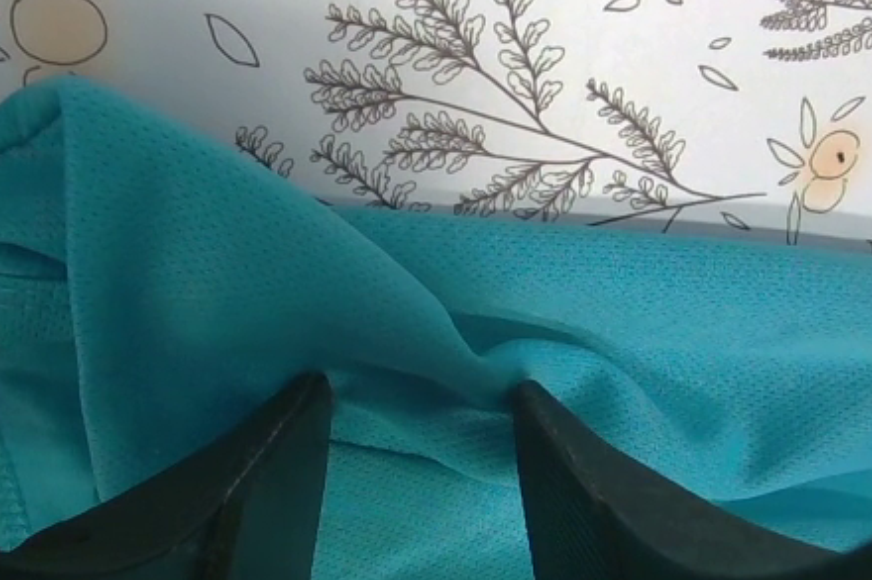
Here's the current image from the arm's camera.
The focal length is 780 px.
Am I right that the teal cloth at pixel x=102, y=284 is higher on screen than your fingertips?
yes

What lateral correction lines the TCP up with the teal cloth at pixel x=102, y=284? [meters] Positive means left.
0.046

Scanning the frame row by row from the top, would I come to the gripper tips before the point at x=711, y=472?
yes

